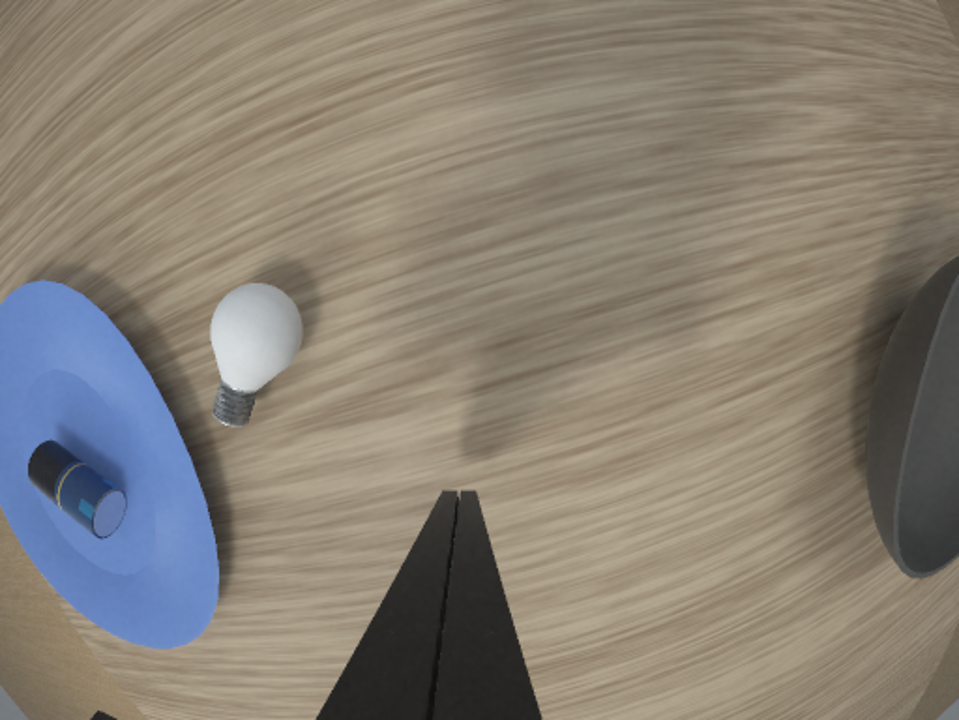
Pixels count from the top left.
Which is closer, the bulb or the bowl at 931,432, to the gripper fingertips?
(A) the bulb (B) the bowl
(A) the bulb
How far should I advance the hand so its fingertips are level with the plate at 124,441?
1.9 cm.
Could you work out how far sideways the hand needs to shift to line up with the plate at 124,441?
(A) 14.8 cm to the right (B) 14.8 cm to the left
(B) 14.8 cm to the left
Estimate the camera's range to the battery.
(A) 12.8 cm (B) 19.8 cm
(A) 12.8 cm
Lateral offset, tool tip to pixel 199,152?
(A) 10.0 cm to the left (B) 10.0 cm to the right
(A) 10.0 cm to the left
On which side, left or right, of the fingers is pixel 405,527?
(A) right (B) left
(B) left
